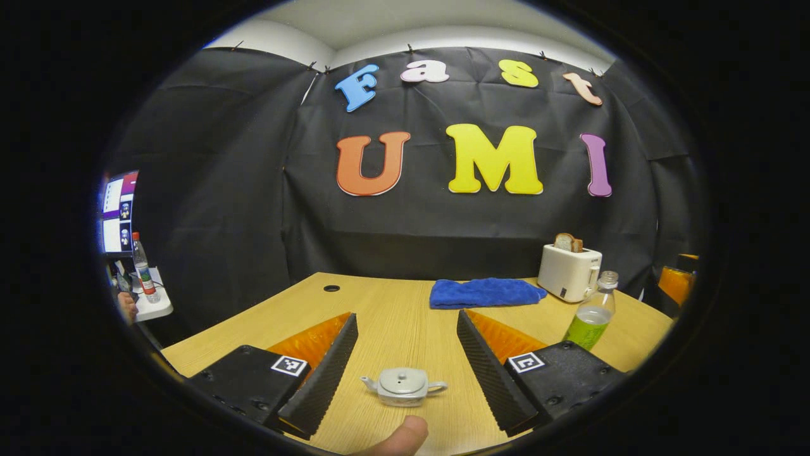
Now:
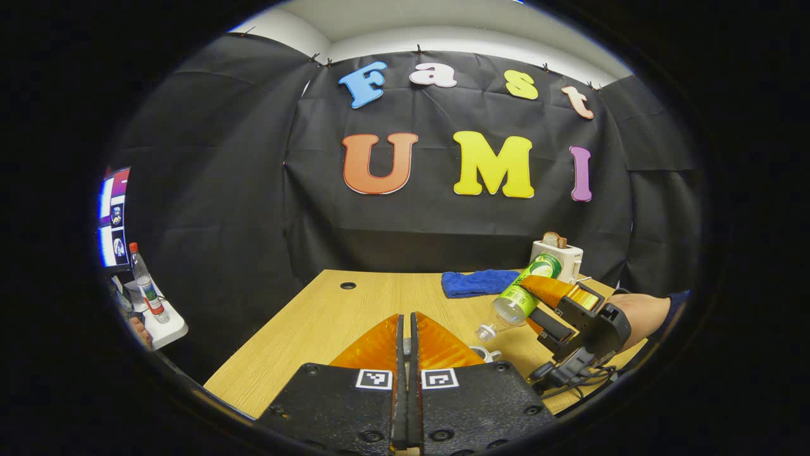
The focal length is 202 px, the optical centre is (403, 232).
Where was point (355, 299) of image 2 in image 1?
[333, 301]
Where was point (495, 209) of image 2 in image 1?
[498, 208]
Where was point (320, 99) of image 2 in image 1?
[318, 105]
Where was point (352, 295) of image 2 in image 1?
[332, 297]
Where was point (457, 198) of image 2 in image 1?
[454, 197]
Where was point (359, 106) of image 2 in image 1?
[353, 109]
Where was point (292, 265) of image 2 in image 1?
[288, 267]
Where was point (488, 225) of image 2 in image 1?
[489, 225]
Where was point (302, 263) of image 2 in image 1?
[300, 265]
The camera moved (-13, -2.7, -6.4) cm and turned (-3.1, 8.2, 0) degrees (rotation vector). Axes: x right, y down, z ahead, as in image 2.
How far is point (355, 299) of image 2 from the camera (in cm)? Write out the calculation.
Match in image 1: (333, 301)
Lens distortion: too large to triangulate
Estimated depth ≈ 54.0 cm
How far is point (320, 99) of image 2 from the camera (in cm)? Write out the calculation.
Match in image 1: (318, 105)
Lens distortion: too large to triangulate
Estimated depth ≈ 73.3 cm
